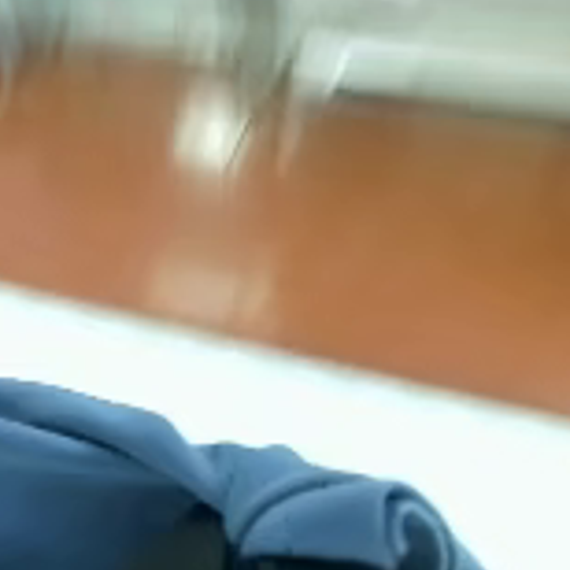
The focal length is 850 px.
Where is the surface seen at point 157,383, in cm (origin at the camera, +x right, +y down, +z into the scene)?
(-13.5, 10.4, 88.9)

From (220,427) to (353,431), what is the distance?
0.134 meters

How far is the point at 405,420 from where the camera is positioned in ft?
2.822

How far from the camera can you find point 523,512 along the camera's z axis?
30.90 inches

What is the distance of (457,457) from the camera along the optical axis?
2.719 ft

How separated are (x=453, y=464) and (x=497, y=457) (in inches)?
1.82

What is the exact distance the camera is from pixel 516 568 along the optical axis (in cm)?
74.9

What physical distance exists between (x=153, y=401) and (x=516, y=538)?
37.7cm

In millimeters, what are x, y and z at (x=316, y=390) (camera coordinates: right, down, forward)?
(33, 111, 885)

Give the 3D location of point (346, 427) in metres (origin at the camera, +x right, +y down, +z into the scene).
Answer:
(0.062, 0.144, 0.852)

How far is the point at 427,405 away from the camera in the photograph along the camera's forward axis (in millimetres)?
872

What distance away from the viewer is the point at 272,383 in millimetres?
892

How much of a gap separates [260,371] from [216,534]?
0.746 metres

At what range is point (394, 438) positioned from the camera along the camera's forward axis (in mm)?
843

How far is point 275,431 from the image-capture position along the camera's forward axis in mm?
848

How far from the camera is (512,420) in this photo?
2.826 feet

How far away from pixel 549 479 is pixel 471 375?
13.5 cm
